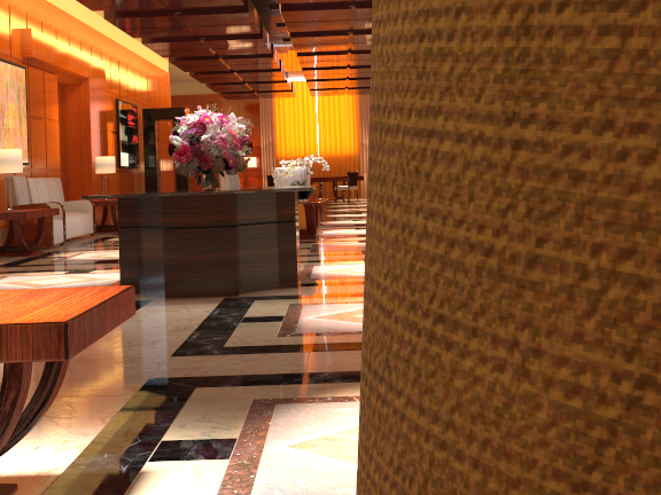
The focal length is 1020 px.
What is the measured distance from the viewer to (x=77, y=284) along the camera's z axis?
27.5 feet

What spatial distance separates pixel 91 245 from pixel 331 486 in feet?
36.9

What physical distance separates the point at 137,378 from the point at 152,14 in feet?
37.6

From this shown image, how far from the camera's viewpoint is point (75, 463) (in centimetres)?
307

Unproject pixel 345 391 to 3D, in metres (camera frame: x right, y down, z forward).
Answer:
(0.06, 0.54, 3.94)

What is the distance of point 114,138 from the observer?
68.4 ft

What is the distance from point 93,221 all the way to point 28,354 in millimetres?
13912

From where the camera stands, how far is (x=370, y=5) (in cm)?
1487

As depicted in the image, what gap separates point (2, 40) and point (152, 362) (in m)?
10.5

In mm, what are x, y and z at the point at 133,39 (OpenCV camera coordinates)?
(-4585, -4837, 23300)

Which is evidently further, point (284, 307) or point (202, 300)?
point (202, 300)

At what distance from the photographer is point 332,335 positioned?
530cm

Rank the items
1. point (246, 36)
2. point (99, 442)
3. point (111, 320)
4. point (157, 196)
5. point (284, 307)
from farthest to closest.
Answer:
point (246, 36) > point (157, 196) > point (284, 307) > point (99, 442) > point (111, 320)

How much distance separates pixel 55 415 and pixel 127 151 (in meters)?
18.7

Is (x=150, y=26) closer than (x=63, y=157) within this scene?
Yes

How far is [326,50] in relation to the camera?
19888 millimetres

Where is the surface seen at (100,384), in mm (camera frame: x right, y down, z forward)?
(-947, 561, 4238)

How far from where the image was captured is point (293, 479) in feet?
9.31

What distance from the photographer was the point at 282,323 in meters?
5.77

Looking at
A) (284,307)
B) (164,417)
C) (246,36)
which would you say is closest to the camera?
(164,417)

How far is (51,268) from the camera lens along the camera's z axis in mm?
10087

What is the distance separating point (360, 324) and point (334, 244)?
643 centimetres

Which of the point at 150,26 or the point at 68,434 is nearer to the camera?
the point at 68,434
